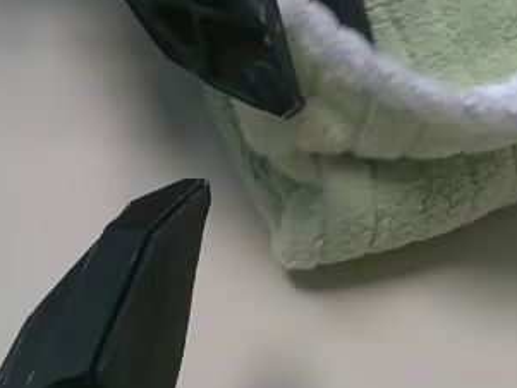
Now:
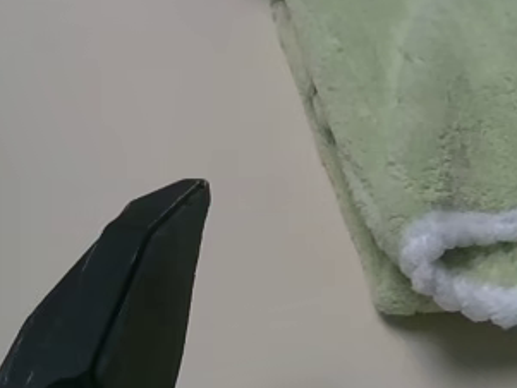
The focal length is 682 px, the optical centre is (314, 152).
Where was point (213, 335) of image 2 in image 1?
hidden
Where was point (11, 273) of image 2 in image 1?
out of view
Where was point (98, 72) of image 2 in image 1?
out of view
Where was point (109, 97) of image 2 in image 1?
out of view
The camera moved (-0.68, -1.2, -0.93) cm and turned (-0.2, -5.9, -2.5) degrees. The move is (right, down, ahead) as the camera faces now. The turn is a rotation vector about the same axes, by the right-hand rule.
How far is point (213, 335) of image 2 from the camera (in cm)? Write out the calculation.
Same point in image 1: hidden, so can't triangulate
Depth ≈ 17.8 cm
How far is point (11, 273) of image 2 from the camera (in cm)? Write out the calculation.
Same point in image 1: out of view, so can't triangulate
Depth ≈ 18.7 cm
